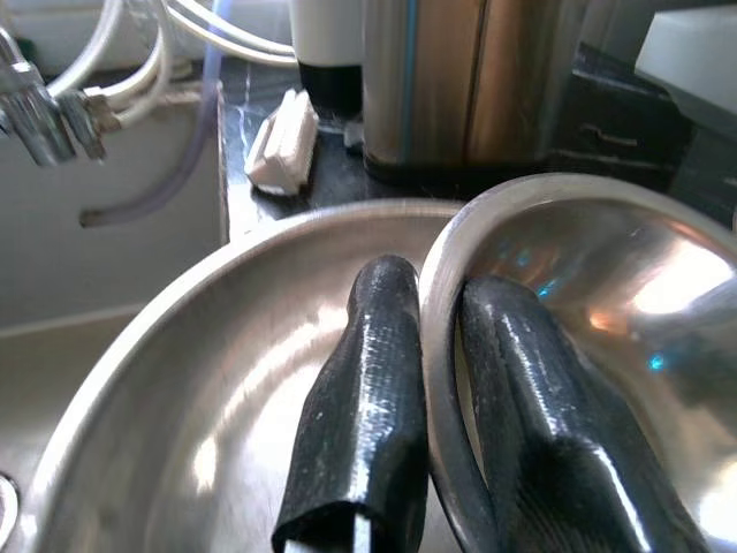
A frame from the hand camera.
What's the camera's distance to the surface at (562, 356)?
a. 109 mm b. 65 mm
b.
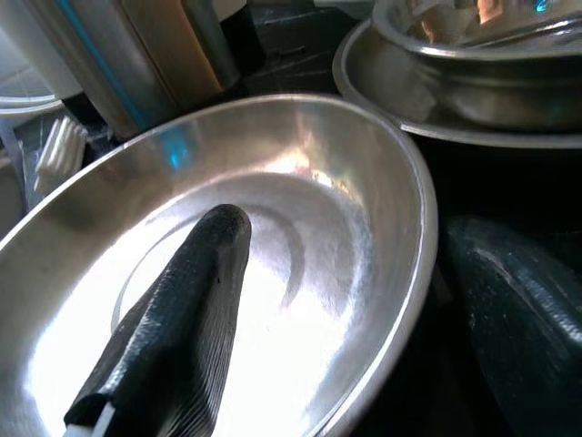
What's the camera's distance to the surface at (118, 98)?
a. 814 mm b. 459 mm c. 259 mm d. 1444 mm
c.
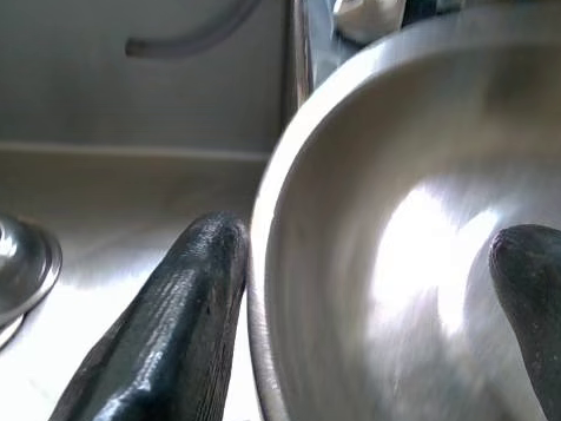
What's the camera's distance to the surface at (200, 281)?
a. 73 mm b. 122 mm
a.
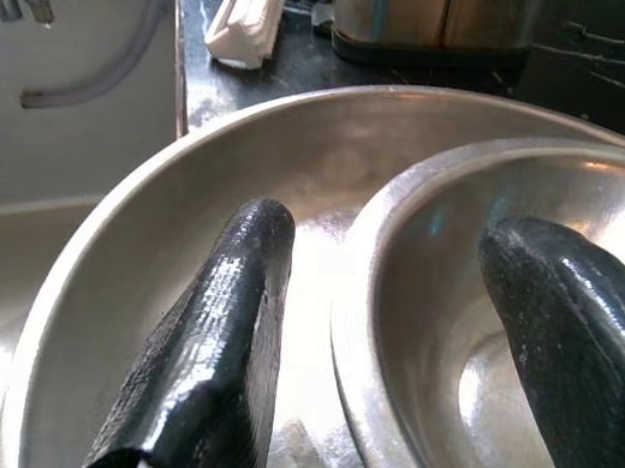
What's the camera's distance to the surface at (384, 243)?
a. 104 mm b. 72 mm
a.
